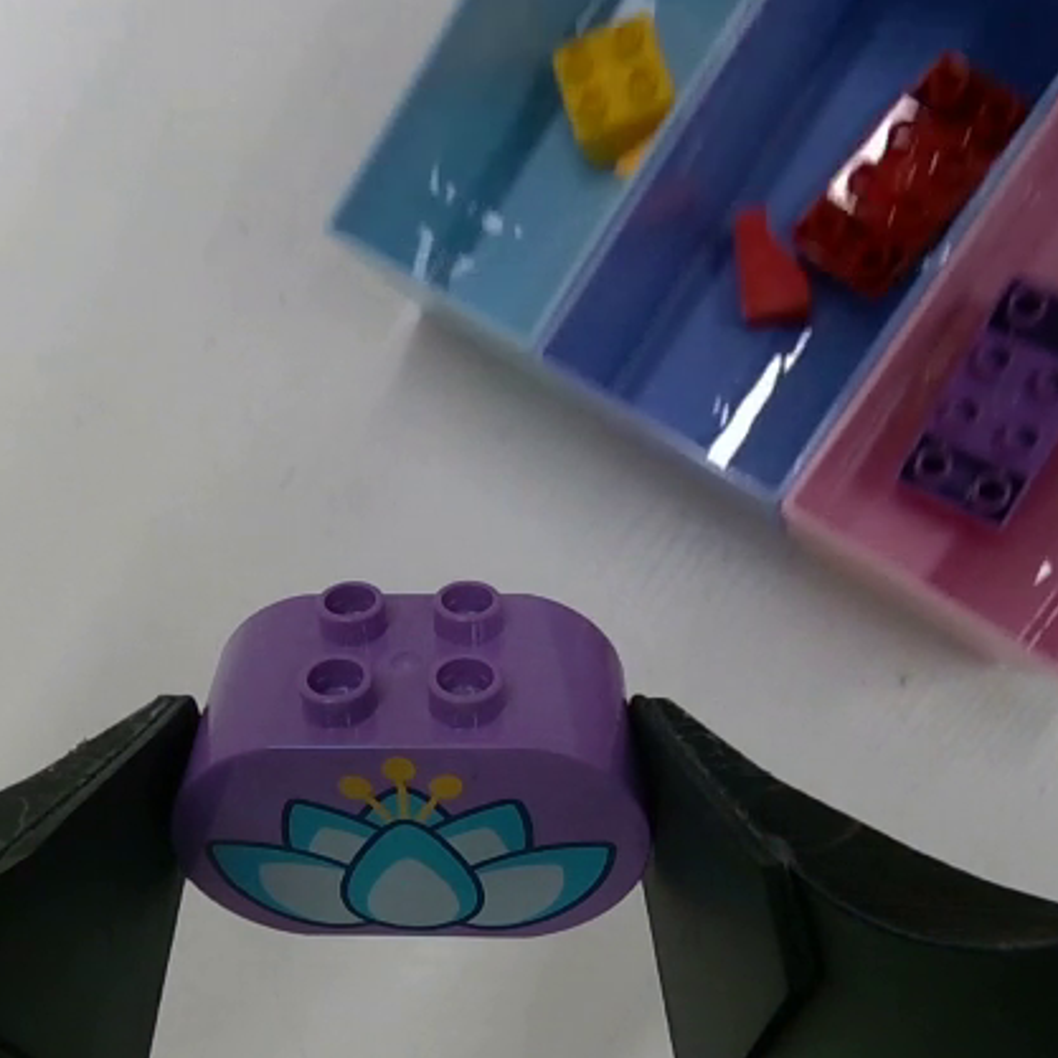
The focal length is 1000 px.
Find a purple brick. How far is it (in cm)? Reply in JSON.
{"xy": [409, 767], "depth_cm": 12.1}
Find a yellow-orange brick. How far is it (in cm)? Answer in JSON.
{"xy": [612, 74], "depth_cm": 30.2}
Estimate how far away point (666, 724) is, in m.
0.128
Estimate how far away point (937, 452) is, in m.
0.267
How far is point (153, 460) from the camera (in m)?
0.381
